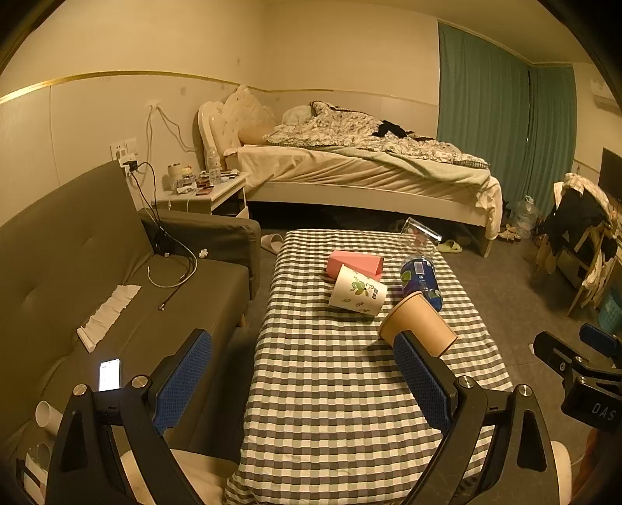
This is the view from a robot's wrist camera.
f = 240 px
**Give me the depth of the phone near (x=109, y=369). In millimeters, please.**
438

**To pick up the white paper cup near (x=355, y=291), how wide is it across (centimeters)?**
5.7

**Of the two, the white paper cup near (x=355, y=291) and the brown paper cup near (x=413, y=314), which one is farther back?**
white paper cup

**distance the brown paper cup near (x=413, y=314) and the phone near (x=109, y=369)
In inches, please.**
27.9

